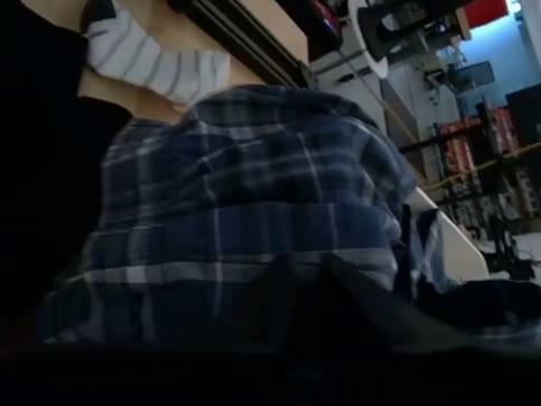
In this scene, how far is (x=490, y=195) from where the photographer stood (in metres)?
2.45

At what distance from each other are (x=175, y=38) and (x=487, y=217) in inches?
103.16

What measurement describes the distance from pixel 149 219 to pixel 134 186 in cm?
1.8

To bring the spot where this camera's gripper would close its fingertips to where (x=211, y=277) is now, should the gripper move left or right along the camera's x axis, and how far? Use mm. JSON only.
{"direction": "left", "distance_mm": 30}

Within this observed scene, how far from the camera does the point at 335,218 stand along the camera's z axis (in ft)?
0.39

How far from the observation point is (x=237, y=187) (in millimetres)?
132

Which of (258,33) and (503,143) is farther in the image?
(503,143)

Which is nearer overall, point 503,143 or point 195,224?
point 195,224

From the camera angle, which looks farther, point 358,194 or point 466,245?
point 466,245

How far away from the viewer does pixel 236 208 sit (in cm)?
12.8

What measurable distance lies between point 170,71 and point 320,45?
1.79 metres

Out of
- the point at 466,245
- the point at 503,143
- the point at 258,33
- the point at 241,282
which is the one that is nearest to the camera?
the point at 241,282

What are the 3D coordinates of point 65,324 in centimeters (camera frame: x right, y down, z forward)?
(-7.8, 4.6, 13.9)

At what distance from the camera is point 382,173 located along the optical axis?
14.3 cm

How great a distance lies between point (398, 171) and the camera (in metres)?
0.15

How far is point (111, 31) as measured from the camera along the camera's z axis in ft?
1.01

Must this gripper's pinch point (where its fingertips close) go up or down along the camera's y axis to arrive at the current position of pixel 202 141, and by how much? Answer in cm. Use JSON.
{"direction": "up", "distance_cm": 4.3}

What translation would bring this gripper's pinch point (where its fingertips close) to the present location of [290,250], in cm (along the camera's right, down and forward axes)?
(-0.4, -0.3, 1.0)

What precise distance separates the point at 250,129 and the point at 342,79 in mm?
3188

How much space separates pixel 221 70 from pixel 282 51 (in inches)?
8.84

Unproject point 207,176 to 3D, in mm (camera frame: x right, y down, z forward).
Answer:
(-23, -10, 137)

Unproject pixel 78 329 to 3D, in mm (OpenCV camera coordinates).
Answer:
(-72, 47, 135)

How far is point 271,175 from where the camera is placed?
0.13 m

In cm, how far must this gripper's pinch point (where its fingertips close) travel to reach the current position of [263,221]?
2.3

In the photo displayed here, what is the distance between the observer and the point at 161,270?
0.413 ft

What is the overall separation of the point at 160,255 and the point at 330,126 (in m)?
0.08

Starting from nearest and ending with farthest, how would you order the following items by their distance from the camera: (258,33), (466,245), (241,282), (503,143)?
(241,282)
(466,245)
(258,33)
(503,143)
